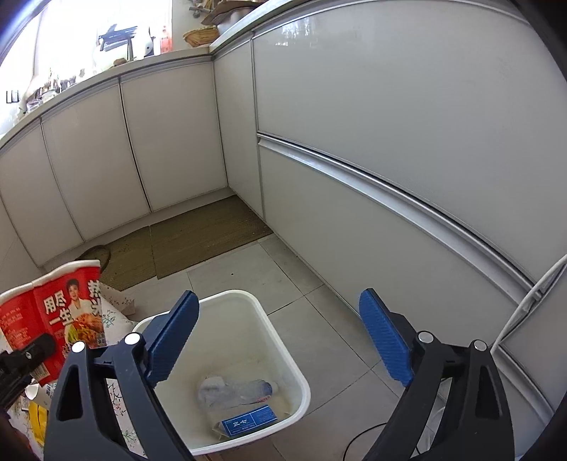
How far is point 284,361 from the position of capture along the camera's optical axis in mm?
247

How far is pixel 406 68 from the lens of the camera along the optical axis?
18.1 centimetres

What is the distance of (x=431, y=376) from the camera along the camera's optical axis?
4.5cm

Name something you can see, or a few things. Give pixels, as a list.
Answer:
- small blue box (248,422)
- flattened clear plastic bottle (234,390)

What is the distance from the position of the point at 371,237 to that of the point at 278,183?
1.060ft

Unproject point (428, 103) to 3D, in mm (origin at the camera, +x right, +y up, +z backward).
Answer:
(181, 159, -182)

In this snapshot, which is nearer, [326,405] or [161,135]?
[326,405]

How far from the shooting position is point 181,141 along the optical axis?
2.651 feet

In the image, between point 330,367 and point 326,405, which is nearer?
point 326,405

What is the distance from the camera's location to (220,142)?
90.3cm

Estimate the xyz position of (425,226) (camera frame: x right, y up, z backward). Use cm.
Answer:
(20.3, 1.1, -25.5)

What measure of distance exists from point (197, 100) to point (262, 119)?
0.43 meters

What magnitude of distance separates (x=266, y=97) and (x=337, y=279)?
488mm

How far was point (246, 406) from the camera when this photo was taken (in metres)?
0.35

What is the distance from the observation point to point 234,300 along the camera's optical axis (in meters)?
0.33

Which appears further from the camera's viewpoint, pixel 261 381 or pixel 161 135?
pixel 161 135

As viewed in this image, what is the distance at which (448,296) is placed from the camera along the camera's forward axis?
24.3cm

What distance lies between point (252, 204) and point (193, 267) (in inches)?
12.84
